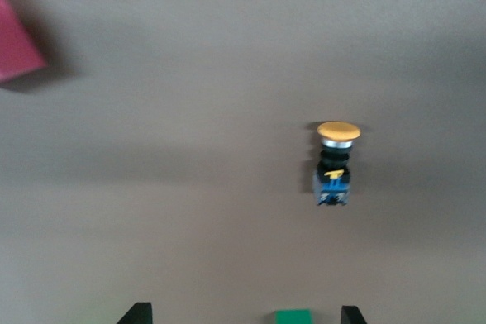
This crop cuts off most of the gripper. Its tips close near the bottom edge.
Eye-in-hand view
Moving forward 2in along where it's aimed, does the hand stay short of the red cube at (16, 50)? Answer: Yes
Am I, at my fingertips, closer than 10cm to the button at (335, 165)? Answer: No
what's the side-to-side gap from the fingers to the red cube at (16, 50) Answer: Left: 18.2cm
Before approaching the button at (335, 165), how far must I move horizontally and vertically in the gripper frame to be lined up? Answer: Right: 7.6cm and up: 8.4cm
